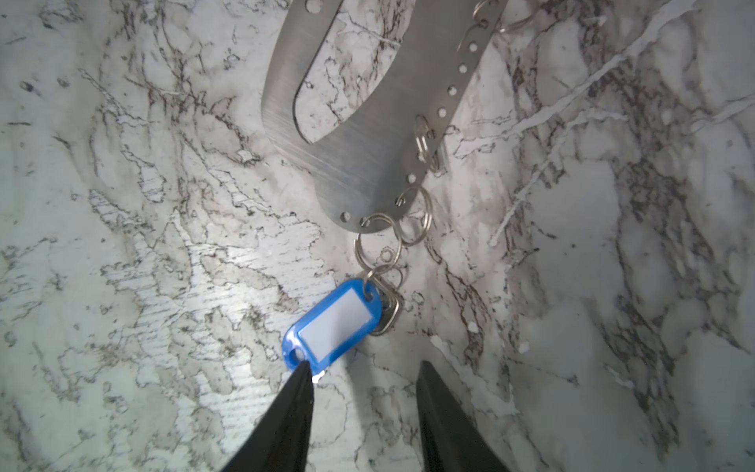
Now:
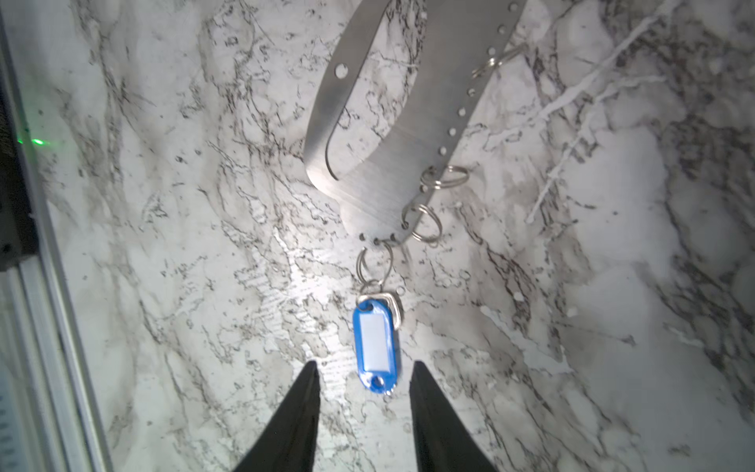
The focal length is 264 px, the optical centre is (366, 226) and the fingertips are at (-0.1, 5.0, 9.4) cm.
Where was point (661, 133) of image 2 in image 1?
[619, 171]
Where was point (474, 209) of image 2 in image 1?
[437, 222]
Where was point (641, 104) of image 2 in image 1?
[605, 138]
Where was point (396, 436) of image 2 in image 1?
out of view
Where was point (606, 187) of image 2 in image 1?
[568, 217]
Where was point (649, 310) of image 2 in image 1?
[593, 349]
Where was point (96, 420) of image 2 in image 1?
out of view
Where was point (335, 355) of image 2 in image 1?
[243, 391]
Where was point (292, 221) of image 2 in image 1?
[203, 205]
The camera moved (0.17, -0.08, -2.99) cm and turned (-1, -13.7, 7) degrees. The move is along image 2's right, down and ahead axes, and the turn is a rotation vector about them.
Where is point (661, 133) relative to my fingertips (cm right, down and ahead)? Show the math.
Match in image 1: (619, 171)
Lens distortion: small
Corrected for the turn = (619, 171) rotated by (1, 13.7, -7) degrees = (769, 101)
Shift in x = 769 − 661 = 108 px
Pixels from centre = 769 − 366 = 403 px
Depth = (focal length × move right − pixels from centre × move ahead) / shift = (264 × 0.17 − 403 × (-2.99)) / 108 = (44.88 − (-1204.97)) / 108 = 1249.85 / 108 = 11.6 cm
Right of the camera ≈ 13.0 cm
Down from the camera ≈ -3.8 cm
From the fingertips = (right, down, depth) − fingertips = (13.0, -3.8, 11.6) − (-0.1, 5.0, 9.4) = (13.1, -8.8, 2.2) cm
Between the fingers? no
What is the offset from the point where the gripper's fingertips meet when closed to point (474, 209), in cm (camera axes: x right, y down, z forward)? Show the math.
Match in image 1: (437, 222)
Lens distortion: small
Corrected for the turn = (437, 222) rotated by (1, 13.7, -7) degrees = (509, 203)
Shift in x = 509 − 474 = 35 px
Pixels from centre = 509 − 366 = 143 px
Depth = (focal length × move right − pixels from centre × move ahead) / shift = (264 × 0.17 − 143 × (-2.99)) / 35 = (44.88 − (-427.57)) / 35 = 472.45 / 35 = 13.5 cm
Right of the camera = (x − centre x) × depth / focal length = (474 − 366) × 13.5 / 264 = 5.5 cm
Down from the camera = (y − centre y) × depth / focal length = (209 − 226) × 13.5 / 264 = -0.9 cm
From the fingertips = (right, down, depth) − fingertips = (5.5, -0.9, 13.5) − (-0.1, 5.0, 9.4) = (5.6, -5.9, 4.1) cm
Between the fingers? no
